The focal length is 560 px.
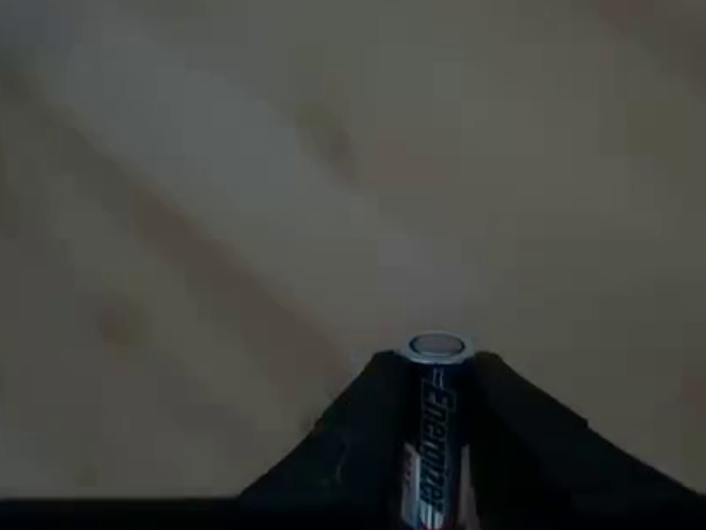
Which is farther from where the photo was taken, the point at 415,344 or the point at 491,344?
the point at 491,344

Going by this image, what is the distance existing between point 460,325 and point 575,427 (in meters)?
0.09

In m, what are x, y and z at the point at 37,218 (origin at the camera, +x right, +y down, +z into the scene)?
(-0.113, -0.017, 0.206)

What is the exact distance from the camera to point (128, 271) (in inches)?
7.59

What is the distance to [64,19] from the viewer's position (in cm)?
21.3

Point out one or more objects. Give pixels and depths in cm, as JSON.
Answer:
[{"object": "Energizer battery", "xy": [435, 437], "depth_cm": 9.5}]

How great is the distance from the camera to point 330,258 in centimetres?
17.3

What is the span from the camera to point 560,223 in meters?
0.15

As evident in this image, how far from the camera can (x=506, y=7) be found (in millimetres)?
166

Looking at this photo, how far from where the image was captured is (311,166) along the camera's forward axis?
17.8 cm

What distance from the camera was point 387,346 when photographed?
0.16 metres

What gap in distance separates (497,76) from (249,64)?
0.08 metres

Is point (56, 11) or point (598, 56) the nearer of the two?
point (598, 56)

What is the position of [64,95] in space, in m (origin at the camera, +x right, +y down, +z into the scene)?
(-0.105, -0.062, 0.209)

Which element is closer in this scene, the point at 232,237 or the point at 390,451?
the point at 390,451

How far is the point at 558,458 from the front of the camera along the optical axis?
0.204 feet

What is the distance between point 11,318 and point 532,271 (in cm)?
18.0

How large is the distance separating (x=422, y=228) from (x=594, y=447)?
10.7 centimetres
